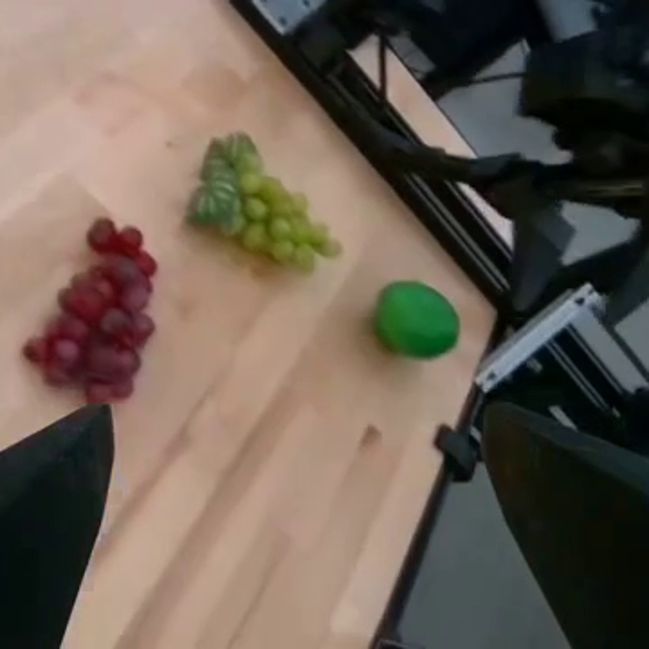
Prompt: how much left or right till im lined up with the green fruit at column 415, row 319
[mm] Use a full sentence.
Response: The lateral move that lines the hand up with the green fruit at column 415, row 319 is 142mm right.

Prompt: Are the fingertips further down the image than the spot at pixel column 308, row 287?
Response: Yes.

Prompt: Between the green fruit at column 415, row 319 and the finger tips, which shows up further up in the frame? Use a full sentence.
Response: The green fruit at column 415, row 319 is further up in the frame.

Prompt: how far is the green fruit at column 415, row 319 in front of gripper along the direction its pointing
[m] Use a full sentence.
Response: Measured along the approach axis, the fingertips are short of the green fruit at column 415, row 319 by 0.395m.

